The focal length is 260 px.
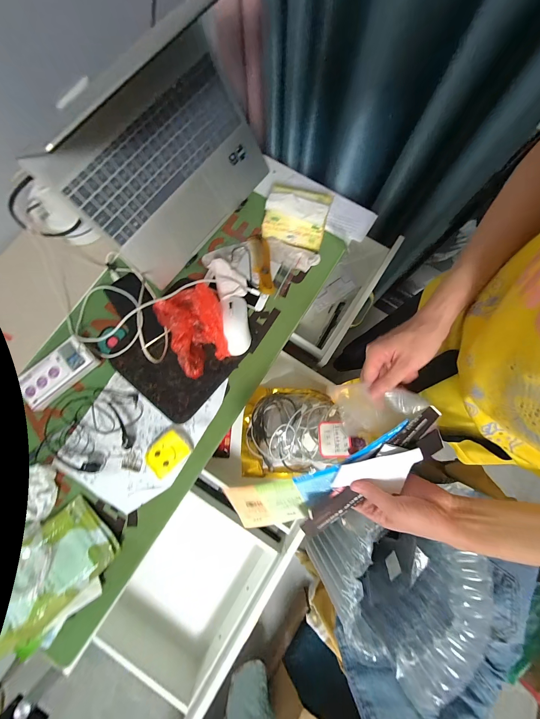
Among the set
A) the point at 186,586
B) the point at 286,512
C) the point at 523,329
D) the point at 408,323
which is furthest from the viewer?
the point at 186,586

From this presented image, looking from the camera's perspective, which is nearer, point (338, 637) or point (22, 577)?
point (22, 577)

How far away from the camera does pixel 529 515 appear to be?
27.6 centimetres

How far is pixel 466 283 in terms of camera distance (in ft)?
0.909

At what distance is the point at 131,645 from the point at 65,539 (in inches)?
9.89

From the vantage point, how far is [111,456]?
0.475 metres

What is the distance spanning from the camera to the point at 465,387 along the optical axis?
0.303m

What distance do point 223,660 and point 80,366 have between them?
57.0 cm

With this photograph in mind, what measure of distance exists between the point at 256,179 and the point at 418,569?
2.669 feet

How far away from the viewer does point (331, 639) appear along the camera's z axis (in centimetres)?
51.6

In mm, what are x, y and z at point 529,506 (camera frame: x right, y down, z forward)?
(280, 159, 283)

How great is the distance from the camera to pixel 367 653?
0.402 m

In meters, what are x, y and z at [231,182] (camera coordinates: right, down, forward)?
(-0.082, -0.377, 0.559)

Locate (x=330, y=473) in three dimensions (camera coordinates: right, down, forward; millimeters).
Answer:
(69, 131, 302)

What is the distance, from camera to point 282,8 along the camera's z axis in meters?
0.439

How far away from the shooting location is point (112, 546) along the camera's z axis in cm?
44.0

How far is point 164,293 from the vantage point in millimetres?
529

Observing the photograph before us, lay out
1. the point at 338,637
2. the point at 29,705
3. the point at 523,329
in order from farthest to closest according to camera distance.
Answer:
the point at 29,705, the point at 338,637, the point at 523,329

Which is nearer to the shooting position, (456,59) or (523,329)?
(523,329)

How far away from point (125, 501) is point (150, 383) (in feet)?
0.696

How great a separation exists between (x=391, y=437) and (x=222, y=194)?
564mm

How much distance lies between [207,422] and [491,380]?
16.39 inches
